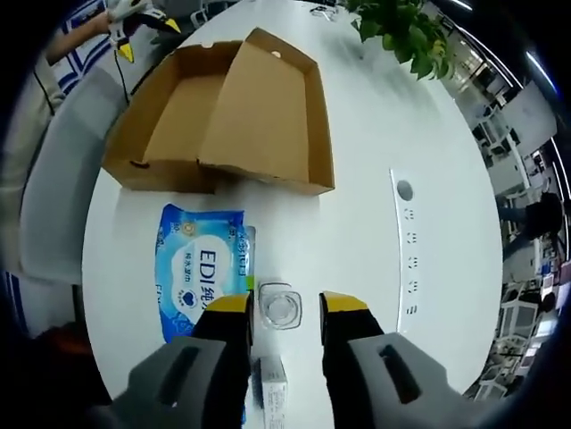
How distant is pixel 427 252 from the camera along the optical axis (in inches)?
10.48

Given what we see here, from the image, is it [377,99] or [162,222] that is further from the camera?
[377,99]

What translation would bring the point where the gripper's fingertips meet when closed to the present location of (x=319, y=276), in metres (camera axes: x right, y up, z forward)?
(0.033, -0.031, 0.108)

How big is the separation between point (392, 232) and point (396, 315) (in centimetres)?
13.7

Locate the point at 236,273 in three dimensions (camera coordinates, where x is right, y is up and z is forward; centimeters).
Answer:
(-5.4, -6.8, 19.1)

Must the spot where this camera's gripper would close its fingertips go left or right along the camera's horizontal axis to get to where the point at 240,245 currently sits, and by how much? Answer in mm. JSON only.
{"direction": "left", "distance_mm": 61}

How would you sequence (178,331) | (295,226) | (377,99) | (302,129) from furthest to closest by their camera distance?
(377,99) → (302,129) → (295,226) → (178,331)

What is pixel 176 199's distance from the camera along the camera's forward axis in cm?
23.9

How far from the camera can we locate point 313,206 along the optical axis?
0.262 meters

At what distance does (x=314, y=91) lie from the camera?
287mm

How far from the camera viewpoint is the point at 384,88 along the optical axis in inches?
15.28

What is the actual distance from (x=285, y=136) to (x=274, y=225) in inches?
4.97

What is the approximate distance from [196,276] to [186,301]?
0.035 metres

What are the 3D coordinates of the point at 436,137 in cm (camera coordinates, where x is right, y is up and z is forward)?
(41.7, 20.6, 36.7)

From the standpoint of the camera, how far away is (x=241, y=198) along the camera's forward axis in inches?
9.90

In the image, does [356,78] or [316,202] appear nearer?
[316,202]

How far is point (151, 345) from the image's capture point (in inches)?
6.71

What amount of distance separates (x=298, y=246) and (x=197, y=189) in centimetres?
15.4

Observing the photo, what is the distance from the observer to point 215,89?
304mm

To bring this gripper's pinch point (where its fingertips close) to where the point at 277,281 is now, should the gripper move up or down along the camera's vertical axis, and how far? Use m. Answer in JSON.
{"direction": "down", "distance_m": 0.035}

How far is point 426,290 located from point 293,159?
324 millimetres

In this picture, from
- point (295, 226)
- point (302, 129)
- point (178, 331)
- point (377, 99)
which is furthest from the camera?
point (377, 99)

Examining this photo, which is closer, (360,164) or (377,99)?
(360,164)

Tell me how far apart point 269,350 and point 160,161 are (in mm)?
264

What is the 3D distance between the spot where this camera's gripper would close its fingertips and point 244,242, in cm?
9.3

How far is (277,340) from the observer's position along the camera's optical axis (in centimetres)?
20.4

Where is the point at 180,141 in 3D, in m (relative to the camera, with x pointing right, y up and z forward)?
(-0.176, 0.116, 0.263)
